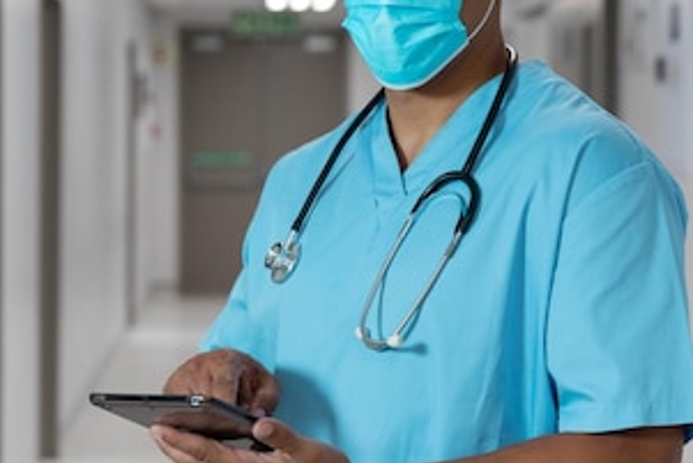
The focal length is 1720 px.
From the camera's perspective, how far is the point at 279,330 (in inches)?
61.5

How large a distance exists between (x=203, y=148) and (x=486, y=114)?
14.7 metres

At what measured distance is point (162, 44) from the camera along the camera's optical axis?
14.4 meters

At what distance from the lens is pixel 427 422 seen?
1444 mm

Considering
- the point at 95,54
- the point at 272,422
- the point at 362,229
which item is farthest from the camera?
the point at 95,54

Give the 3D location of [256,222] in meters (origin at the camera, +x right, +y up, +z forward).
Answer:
(-0.09, 0.01, 1.69)

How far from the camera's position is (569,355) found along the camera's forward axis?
1384mm

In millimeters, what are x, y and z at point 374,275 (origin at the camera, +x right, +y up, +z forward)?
(24, -38, 1501)

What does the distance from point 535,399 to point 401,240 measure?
18 cm

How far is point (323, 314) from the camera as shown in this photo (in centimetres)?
152

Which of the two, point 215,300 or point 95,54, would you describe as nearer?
point 95,54

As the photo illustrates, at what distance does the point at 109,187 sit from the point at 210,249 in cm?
575

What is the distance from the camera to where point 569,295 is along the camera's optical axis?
139 cm

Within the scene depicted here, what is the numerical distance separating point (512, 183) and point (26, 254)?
5215 millimetres

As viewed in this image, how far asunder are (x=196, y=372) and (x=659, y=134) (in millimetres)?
5325

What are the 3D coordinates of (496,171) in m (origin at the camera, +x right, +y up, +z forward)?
(0.13, 0.05, 1.48)

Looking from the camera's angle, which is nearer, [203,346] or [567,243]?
[567,243]

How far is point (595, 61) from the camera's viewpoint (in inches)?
292

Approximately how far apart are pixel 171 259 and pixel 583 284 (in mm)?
15282

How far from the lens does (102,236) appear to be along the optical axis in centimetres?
1007

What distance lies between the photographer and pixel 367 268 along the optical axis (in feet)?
4.96

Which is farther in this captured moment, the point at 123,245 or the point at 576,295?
the point at 123,245

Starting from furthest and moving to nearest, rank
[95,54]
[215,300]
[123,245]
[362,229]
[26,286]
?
[215,300] > [123,245] > [95,54] > [26,286] > [362,229]
